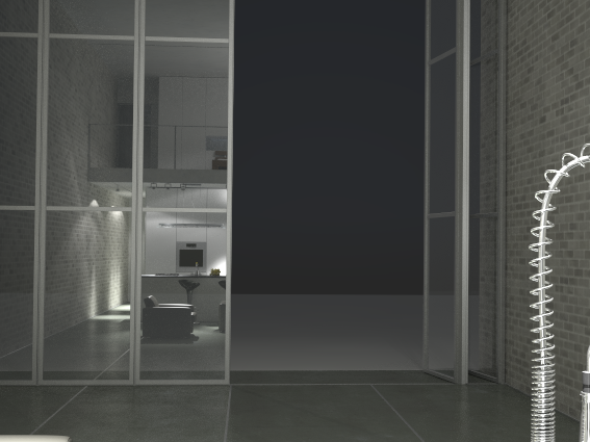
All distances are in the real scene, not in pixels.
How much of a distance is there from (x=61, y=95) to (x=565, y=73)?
5.58 metres

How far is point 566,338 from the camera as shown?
879 centimetres

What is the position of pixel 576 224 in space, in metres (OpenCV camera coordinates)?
(2.64, 0.03, 8.55)

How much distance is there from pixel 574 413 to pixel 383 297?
21888 mm

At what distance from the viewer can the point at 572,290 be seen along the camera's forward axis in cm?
864

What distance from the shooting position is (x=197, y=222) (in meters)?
10.7

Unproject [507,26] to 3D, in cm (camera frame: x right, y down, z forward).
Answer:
(254, -233, 1098)

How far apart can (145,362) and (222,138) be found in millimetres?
2719

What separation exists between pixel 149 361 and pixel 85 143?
260 cm

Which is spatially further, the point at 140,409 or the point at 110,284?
the point at 110,284

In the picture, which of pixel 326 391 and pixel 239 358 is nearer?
pixel 326 391

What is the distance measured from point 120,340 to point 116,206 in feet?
5.04

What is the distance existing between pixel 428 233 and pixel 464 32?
101 inches

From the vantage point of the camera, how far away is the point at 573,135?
8.67m

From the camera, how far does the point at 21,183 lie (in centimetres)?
1061

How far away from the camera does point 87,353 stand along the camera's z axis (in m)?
10.6

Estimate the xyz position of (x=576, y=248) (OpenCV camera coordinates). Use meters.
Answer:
(2.64, 0.25, 8.54)

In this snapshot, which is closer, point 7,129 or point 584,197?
point 584,197

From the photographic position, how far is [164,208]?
10.7 metres

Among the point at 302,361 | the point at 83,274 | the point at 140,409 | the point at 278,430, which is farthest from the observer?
the point at 302,361

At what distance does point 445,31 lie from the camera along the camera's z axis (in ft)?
37.1

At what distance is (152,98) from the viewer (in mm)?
10713

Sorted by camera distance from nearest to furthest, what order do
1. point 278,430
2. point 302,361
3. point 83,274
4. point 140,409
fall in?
point 278,430
point 140,409
point 83,274
point 302,361
